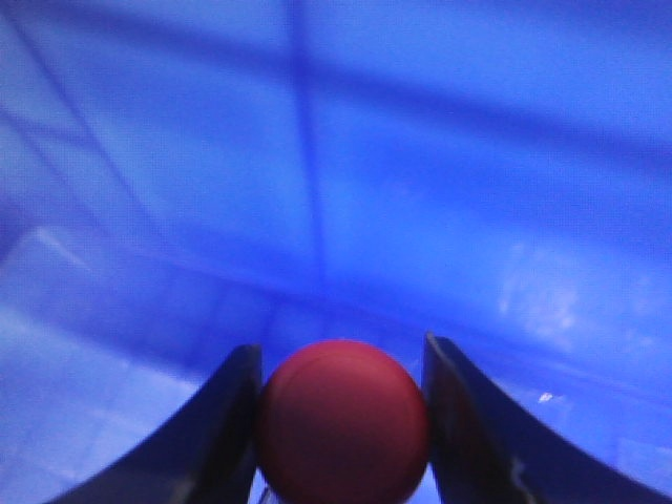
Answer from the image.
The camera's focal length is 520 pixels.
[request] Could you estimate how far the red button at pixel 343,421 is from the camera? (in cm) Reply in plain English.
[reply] It's 10.0 cm away.
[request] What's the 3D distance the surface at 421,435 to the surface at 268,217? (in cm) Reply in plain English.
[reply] Looks like 8.0 cm.
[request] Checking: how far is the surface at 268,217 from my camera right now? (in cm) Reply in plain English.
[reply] It's about 15.6 cm away.
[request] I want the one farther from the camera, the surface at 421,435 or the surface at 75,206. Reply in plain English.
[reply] I think the surface at 75,206.
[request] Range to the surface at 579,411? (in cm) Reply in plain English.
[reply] 18.5 cm.
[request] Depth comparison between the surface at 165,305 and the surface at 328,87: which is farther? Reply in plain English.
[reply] The surface at 165,305 is the farther one.
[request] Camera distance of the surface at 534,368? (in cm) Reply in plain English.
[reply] That's 19.0 cm.
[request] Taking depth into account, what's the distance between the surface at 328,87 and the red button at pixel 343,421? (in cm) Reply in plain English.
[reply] Approximately 6.4 cm.
